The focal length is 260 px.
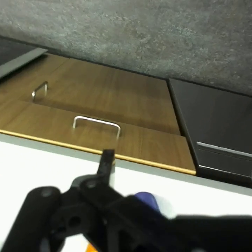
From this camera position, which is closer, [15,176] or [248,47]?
[15,176]

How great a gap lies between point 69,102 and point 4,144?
273mm

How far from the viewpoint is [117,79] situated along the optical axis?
0.985 meters

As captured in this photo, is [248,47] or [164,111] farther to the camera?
[248,47]

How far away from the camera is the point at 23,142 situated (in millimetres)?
502

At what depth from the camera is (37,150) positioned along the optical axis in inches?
19.28

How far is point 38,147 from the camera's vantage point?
498 mm

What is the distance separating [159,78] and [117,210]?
3.837 ft

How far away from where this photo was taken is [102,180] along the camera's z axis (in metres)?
0.124

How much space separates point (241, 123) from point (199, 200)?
0.398m

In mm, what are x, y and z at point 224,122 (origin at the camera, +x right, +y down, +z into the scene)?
(302, -10, 776)

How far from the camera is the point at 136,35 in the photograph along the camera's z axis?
116.0cm

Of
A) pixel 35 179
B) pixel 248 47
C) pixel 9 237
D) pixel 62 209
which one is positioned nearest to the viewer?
pixel 9 237

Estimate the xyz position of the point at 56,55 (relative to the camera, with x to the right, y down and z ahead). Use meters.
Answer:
(-0.297, -0.304, 1.116)

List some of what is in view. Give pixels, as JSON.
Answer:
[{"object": "blue cup", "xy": [146, 198]}]

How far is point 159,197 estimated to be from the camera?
517 mm

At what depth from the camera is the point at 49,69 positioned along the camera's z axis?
93.1 centimetres

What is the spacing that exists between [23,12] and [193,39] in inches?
30.08
